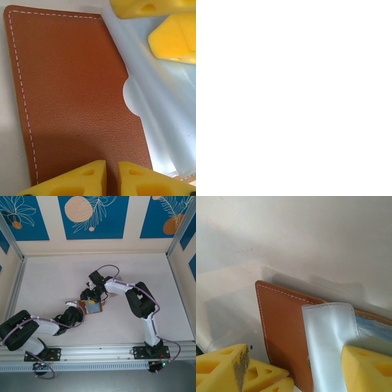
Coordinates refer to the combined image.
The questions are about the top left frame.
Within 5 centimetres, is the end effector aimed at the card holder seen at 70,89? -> yes
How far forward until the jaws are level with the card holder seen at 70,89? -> Around 0.9 inches forward.
